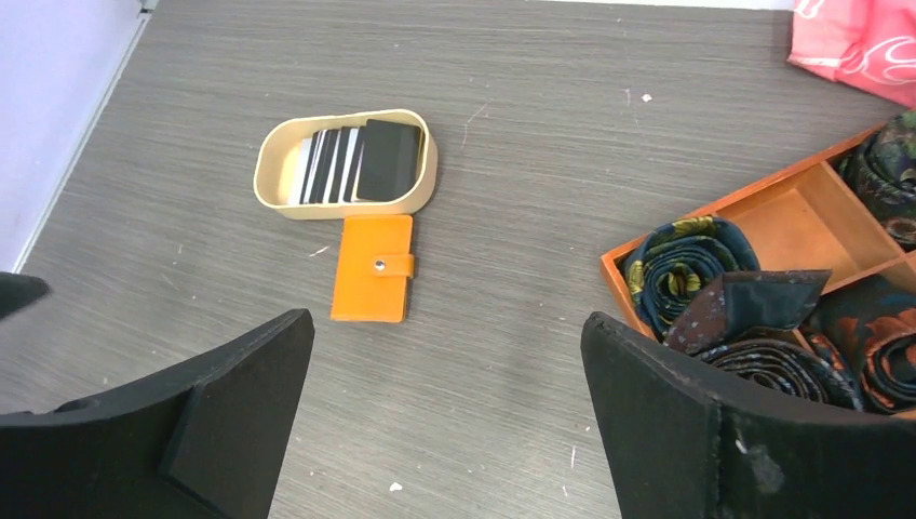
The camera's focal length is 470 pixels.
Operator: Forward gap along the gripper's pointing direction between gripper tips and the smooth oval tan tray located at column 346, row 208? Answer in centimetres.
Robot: 24.8 cm.
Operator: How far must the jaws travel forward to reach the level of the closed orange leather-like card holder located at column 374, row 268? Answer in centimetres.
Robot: 19.9 cm.
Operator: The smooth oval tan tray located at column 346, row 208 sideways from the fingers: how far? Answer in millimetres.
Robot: 98 mm left.
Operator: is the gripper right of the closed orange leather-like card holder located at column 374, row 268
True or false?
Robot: True.
